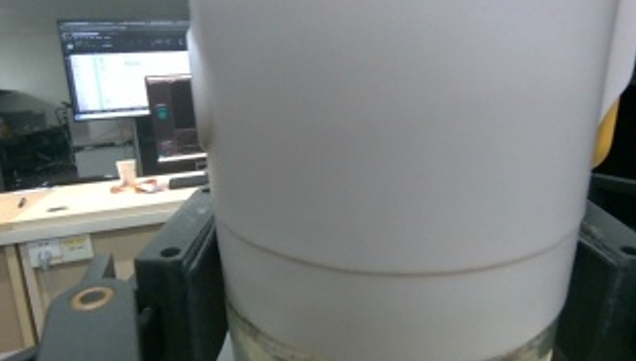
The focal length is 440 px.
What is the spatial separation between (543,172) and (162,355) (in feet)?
0.218

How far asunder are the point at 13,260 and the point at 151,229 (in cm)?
36.9

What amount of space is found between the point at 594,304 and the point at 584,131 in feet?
0.112

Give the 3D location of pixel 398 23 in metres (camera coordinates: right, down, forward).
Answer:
(0.009, -0.017, 0.046)

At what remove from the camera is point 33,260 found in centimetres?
127.5

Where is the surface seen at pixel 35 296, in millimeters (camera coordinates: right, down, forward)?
(-808, 333, 1311)

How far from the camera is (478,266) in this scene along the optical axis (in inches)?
2.22

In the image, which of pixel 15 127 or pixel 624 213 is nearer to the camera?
pixel 624 213

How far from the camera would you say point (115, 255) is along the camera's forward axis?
1335 millimetres

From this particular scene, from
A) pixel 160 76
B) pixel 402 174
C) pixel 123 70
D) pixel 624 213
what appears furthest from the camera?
pixel 123 70

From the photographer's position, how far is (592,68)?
0.054 meters

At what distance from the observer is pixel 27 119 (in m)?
4.024

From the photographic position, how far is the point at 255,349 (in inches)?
2.86

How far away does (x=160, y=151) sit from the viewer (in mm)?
1662

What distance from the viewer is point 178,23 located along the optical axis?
12.133ft

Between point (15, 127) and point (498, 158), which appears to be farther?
point (15, 127)

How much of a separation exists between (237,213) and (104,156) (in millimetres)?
3769

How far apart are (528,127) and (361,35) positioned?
0.023 m

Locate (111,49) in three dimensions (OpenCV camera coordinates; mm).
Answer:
(-1671, -1060, 3641)

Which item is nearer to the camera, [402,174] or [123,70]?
[402,174]

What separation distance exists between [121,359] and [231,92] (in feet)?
0.119

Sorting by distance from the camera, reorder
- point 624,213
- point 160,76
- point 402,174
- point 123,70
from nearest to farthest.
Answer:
point 402,174
point 624,213
point 160,76
point 123,70

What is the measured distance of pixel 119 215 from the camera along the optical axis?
4.298 ft
